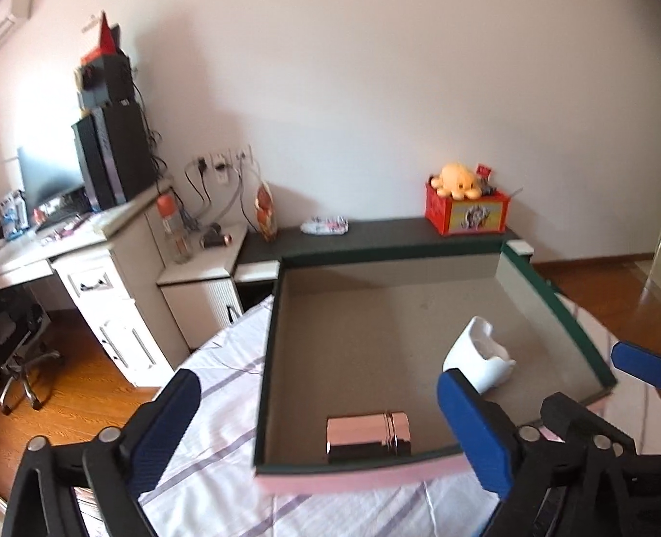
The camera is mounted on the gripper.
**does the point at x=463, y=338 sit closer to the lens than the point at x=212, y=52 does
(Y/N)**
Y

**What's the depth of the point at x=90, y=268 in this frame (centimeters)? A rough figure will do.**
72

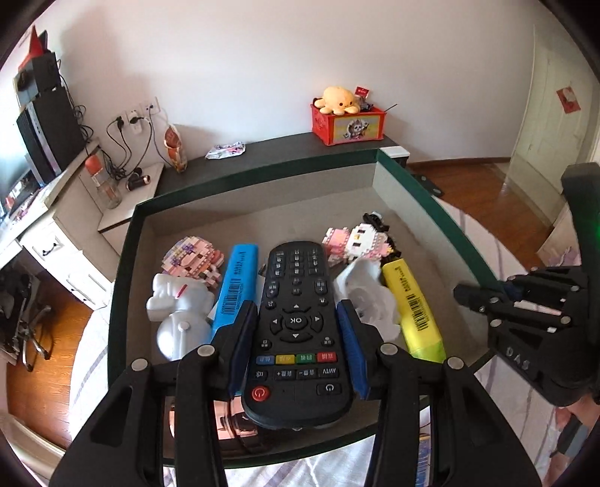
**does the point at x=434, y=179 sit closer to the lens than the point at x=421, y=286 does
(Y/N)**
N

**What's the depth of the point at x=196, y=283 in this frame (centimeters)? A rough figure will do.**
16

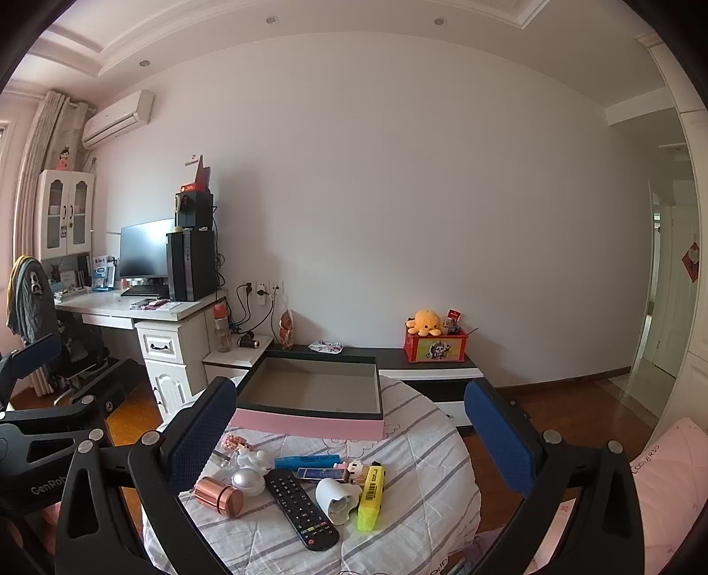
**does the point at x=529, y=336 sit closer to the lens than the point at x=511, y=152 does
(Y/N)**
N

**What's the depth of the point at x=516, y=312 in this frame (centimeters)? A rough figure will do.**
160

